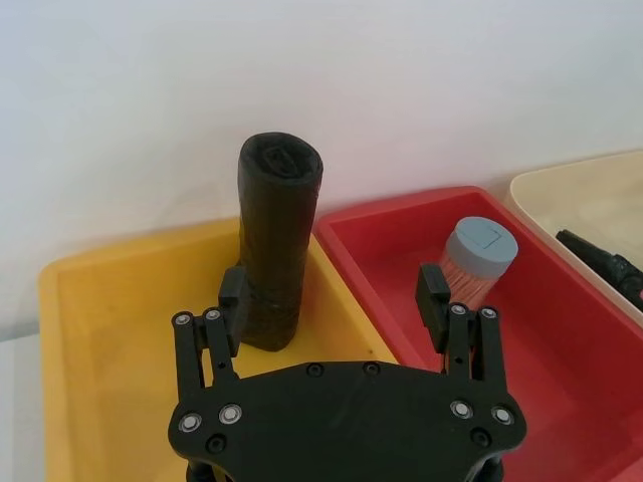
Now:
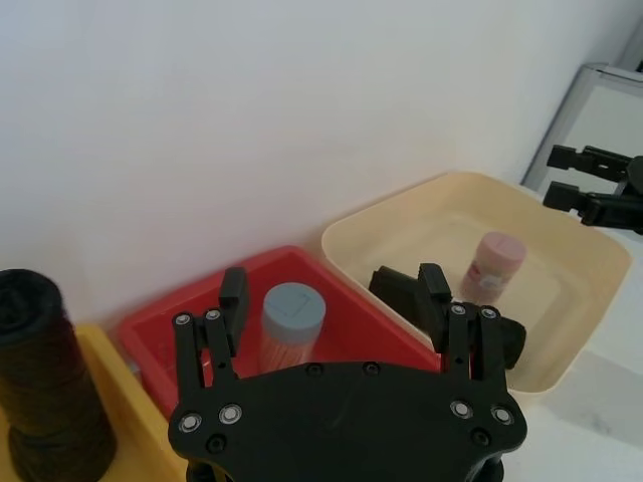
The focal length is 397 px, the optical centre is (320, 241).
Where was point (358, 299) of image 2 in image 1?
[545, 249]
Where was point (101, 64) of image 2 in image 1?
out of view
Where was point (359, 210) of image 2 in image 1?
[549, 166]
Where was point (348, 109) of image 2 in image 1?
[583, 42]
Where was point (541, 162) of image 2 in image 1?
out of view
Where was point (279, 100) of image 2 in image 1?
[520, 19]
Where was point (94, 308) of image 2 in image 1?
hidden
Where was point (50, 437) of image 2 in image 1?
[270, 292]
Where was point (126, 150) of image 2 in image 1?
[373, 47]
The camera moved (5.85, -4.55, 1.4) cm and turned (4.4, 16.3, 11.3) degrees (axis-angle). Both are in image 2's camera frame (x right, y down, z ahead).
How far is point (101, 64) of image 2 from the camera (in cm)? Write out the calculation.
Same point in image 1: out of view, so can't triangulate
Depth by eye ≈ 21.1 cm
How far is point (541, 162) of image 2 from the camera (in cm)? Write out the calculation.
Same point in image 1: out of view, so can't triangulate
Depth by eye ≈ 85.2 cm
